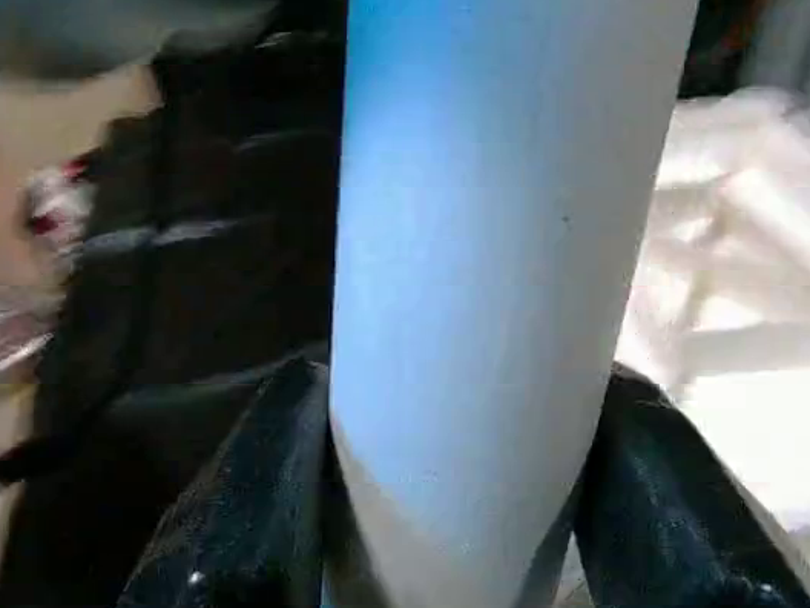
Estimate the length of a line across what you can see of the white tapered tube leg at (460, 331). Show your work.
Physical size ≈ 3.6 cm
Edges: (335, 325), (614, 339)
Size in the image = √((614 − 335)² + (339 − 325)²) = 279 px
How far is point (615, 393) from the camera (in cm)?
8.8
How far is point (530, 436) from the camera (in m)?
0.075
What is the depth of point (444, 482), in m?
0.076
